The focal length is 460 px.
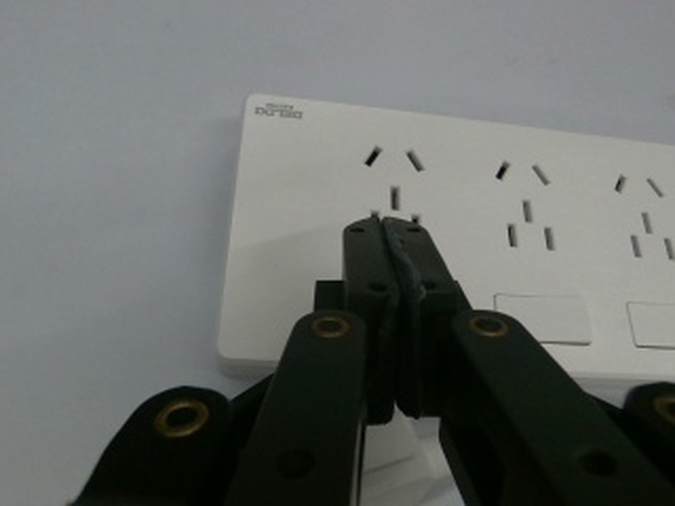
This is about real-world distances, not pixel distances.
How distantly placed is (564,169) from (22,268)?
17.8 cm

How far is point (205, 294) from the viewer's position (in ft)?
0.483

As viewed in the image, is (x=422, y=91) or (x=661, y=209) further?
(x=422, y=91)

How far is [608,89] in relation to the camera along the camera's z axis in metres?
0.203

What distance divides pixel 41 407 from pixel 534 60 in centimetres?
22.9

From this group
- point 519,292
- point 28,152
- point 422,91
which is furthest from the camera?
point 422,91

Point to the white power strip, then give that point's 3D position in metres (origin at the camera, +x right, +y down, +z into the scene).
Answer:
(566, 157), at (0.080, -0.033, 0.156)

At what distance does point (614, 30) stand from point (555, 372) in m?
0.223

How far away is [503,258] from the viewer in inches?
5.46

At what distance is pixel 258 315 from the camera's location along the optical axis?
0.404 ft

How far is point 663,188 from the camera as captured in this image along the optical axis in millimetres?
157

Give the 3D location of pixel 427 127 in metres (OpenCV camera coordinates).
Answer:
(0.030, -0.042, 0.153)

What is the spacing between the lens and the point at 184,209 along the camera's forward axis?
15.7 cm

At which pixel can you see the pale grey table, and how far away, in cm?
(62, 211), 15.1 cm

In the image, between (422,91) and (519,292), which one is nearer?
(519,292)

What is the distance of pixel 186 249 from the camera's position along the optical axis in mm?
152

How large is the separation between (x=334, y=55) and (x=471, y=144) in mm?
74

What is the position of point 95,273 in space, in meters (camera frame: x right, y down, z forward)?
(-0.076, 0.006, 0.145)

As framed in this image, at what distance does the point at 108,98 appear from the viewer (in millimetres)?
168
